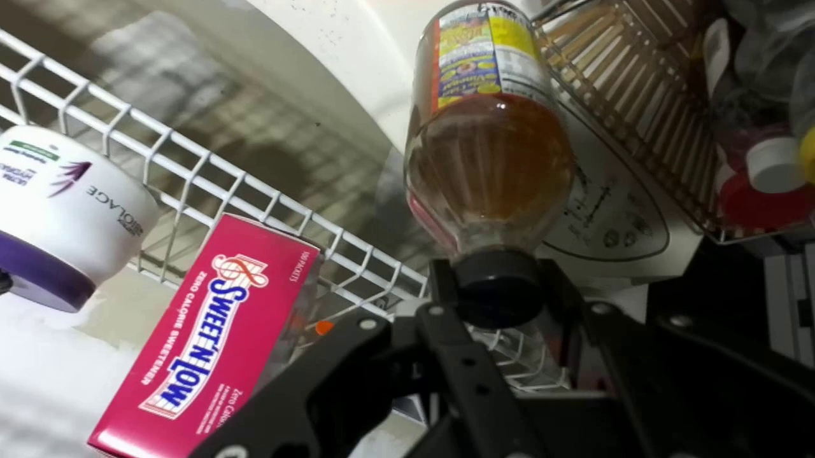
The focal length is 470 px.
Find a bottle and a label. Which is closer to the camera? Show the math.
Bottle: pixel (488, 151), depth ≈ 18.6 cm
Label: pixel (485, 62), depth ≈ 20.8 cm
Comparison: 18.6 < 20.8
Closer to the camera: bottle
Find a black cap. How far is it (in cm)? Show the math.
Location: (496, 272)
Edges: (495, 250), (503, 328)
Size in pixels = sqrt((503 - 495)^2 + (328 - 250)^2) = 78 px
Real size ≈ 2.7 cm
Distance = focal length * real size / size in pixels = 470 * 2.7 / 78 = 16.3 cm
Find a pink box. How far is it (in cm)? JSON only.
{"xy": [219, 345], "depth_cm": 25.3}
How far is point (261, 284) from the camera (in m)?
0.277
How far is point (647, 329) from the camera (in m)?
0.117
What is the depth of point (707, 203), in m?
0.489
